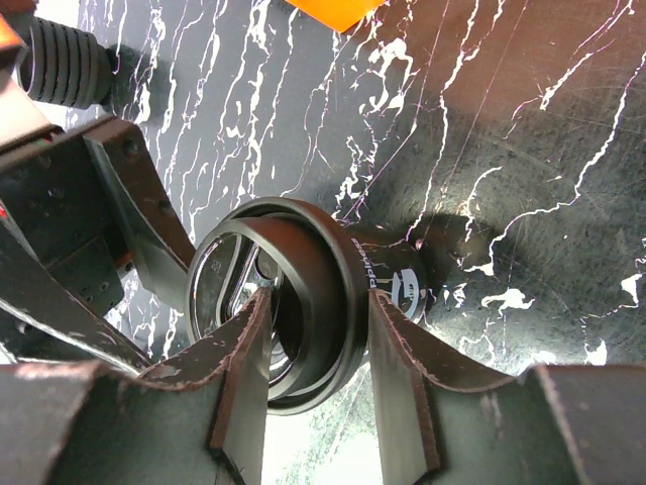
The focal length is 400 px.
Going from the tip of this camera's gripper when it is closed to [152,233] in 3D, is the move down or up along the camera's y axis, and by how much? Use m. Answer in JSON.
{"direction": "up", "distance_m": 0.025}

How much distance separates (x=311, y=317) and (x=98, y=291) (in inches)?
5.39

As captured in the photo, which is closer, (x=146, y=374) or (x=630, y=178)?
(x=146, y=374)

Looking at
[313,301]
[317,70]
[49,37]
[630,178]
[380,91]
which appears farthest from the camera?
[49,37]

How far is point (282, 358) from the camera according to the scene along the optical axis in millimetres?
144

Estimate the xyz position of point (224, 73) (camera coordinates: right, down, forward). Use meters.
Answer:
(-0.086, -0.146, 0.331)

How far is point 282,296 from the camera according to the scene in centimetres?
14.3

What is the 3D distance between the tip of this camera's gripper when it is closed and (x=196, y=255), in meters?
0.058

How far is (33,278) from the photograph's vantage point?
0.147 meters

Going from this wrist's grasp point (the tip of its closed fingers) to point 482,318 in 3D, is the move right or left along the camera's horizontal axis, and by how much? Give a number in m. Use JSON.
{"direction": "right", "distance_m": 0.081}

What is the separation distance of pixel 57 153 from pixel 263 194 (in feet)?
0.515

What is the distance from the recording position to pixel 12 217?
0.500ft

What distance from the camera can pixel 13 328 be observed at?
164 mm

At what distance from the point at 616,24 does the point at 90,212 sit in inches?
9.61

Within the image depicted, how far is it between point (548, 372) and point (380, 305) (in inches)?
3.54

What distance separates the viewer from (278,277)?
145 millimetres

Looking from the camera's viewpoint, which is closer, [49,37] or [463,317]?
[463,317]

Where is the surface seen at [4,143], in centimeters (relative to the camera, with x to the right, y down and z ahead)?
(-12.7, -4.0, 15.3)

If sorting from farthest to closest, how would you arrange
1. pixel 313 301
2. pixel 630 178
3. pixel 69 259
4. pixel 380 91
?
pixel 380 91
pixel 69 259
pixel 630 178
pixel 313 301

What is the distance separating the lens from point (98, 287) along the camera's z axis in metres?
0.204

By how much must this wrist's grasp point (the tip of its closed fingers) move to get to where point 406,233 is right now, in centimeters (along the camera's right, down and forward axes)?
(4.7, -2.7, 7.8)

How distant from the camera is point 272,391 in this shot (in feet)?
0.469

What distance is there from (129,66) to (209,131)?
18.3 centimetres

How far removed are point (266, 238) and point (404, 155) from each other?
0.397 feet

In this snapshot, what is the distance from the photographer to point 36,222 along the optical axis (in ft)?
0.532

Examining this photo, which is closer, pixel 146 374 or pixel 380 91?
pixel 146 374

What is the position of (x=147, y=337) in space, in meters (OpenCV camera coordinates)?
(-0.196, 0.100, 0.430)
